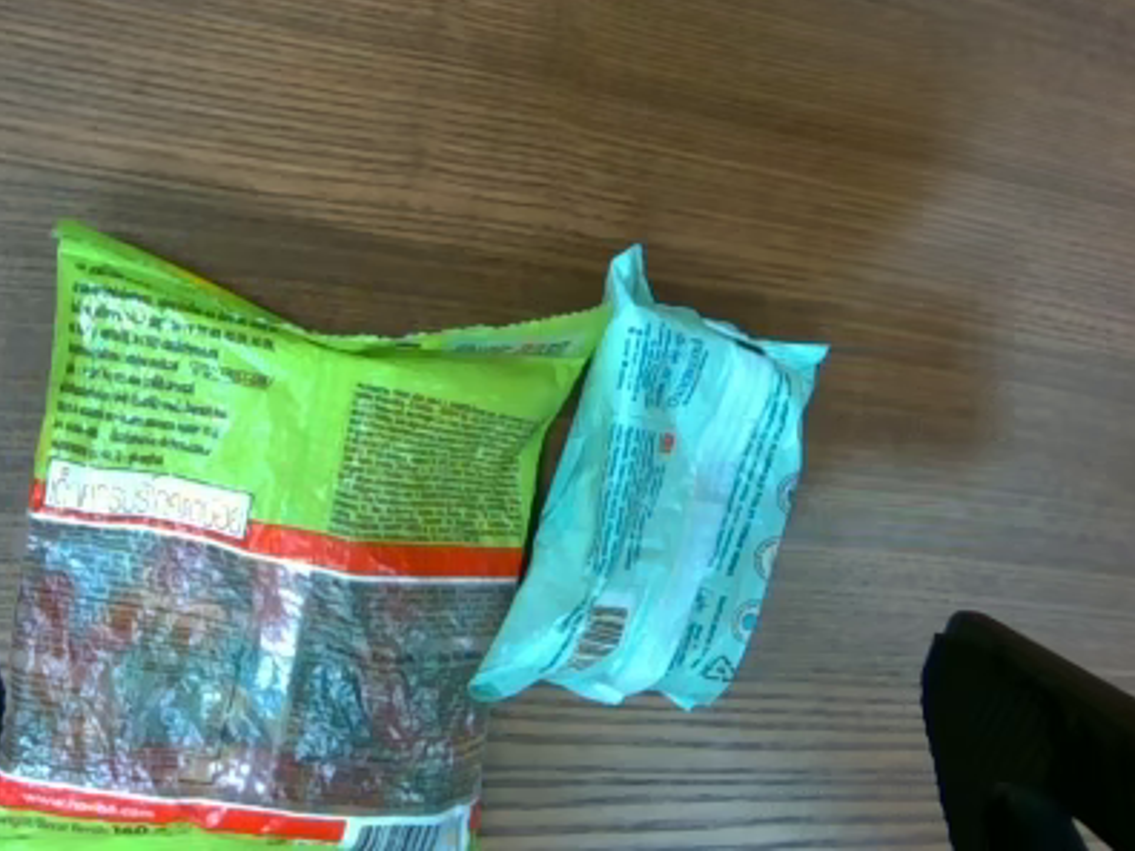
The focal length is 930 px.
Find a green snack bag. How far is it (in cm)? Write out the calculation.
Location: (282, 477)
Endpoints: (29, 537), (506, 604)
Size in pixels = √((506 − 29)² + (604 − 537)²) = 482 px
Actual size ≈ 12.2 cm
Depth = focal length × actual size ÷ size in pixels = 930 × 12.2 ÷ 482 = 23.5 cm
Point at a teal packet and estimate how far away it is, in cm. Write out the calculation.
Location: (640, 597)
Endpoints: (597, 701), (722, 326)
Size in pixels = √((722 − 597)² + (701 − 326)²) = 395 px
Actual size ≈ 11.0 cm
Depth = focal length × actual size ÷ size in pixels = 930 × 11.0 ÷ 395 = 25.9 cm
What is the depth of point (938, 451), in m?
0.32
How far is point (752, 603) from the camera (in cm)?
25.8
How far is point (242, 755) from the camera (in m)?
0.23
